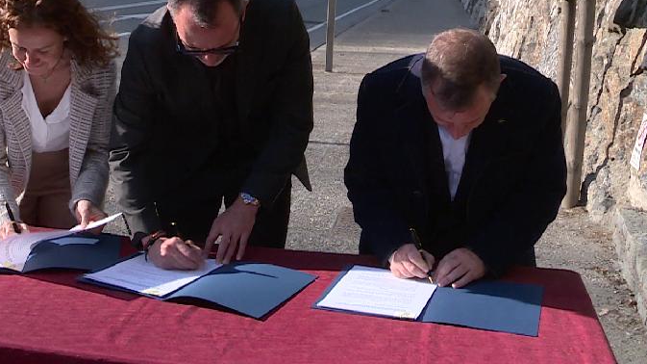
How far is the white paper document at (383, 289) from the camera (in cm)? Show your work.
Endpoints: (314, 306), (436, 286)
Physical span ≈ 36.4 cm
Span in the image = √((436 - 314)² + (306 - 286)²) = 124 px
Focal length ≈ 900 px
Depth = focal length × physical span / span in the image = 900 × 36.4 / 124 = 264.2 cm
